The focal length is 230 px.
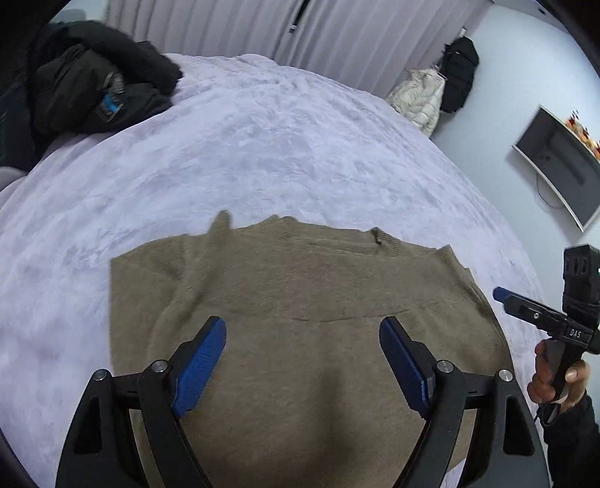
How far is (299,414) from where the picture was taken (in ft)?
0.436

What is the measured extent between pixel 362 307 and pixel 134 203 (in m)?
0.268

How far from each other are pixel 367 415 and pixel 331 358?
0.188 ft

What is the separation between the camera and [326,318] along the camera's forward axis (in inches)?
7.59

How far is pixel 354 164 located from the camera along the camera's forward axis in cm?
40.4

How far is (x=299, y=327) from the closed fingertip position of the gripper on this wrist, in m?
0.054

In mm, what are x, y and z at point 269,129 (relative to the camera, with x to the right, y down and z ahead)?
(-59, -231, 374)

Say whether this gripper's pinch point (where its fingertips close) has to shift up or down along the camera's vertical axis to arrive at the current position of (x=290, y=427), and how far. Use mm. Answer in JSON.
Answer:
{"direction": "down", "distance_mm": 80}

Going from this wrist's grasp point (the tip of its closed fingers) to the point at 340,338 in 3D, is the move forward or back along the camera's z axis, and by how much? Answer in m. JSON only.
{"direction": "forward", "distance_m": 0.053}

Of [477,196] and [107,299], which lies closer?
[107,299]

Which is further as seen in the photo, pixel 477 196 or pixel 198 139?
pixel 477 196

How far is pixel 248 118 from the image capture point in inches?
14.68

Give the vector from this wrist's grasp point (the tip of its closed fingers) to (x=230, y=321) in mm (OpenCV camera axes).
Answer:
(-54, 14, 33)

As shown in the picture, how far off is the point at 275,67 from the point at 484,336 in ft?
4.096

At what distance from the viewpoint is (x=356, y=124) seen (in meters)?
0.577

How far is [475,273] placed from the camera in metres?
0.341

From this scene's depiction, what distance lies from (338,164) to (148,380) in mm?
399

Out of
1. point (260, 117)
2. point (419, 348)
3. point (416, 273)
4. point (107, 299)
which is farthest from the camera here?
point (260, 117)

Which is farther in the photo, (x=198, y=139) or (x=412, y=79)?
(x=412, y=79)

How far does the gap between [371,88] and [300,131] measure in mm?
1594

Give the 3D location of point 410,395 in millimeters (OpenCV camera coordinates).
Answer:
(41, 52, 68)

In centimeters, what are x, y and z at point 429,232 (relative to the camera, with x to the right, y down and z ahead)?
(21.8, -4.2, 35.3)

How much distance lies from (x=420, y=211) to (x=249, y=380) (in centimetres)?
39.0

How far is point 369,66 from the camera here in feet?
4.135

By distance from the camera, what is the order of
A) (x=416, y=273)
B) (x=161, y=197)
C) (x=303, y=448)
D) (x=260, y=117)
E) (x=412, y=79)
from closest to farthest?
(x=303, y=448), (x=161, y=197), (x=416, y=273), (x=260, y=117), (x=412, y=79)

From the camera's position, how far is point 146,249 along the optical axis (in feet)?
0.552

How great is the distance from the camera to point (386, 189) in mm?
385
